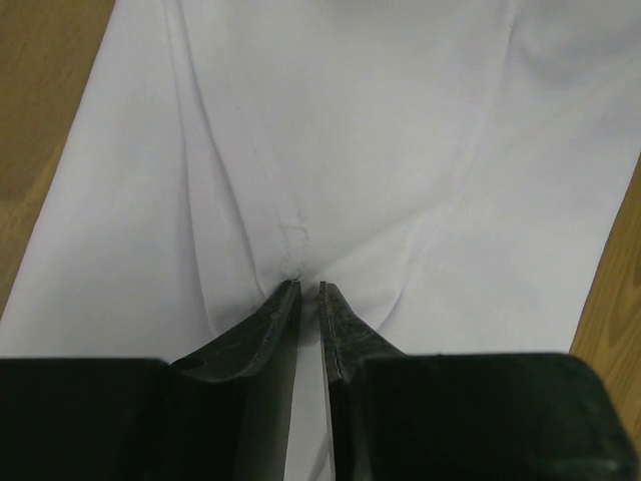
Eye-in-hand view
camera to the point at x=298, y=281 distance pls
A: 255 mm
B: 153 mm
B
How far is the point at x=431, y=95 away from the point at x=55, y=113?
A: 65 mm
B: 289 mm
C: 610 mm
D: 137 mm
D
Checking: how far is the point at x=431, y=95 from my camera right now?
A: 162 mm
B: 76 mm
A
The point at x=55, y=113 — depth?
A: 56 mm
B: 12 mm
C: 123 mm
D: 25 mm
C
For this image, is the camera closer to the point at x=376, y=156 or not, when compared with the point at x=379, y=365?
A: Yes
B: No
B
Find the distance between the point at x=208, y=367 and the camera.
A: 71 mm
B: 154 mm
A
